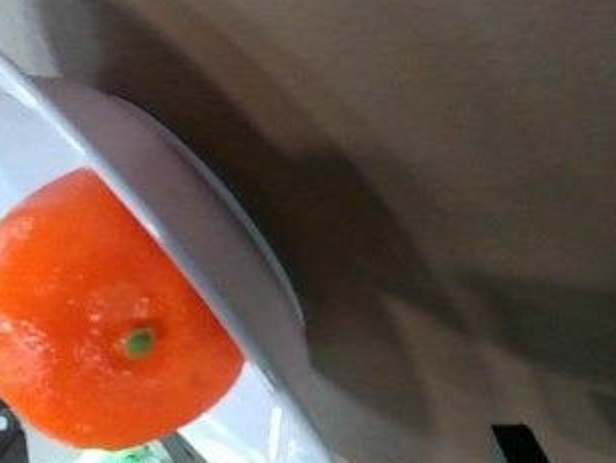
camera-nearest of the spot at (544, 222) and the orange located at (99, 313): spot at (544, 222)
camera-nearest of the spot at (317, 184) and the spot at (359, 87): spot at (359, 87)
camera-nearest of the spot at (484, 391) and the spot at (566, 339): spot at (566, 339)
